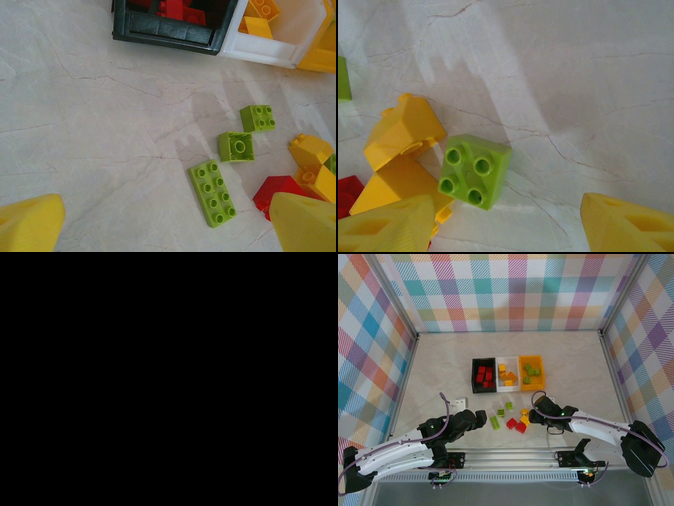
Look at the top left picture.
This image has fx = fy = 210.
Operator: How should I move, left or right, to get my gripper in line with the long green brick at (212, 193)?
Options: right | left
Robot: right
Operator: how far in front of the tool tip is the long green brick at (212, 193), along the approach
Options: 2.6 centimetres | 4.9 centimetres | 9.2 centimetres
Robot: 9.2 centimetres
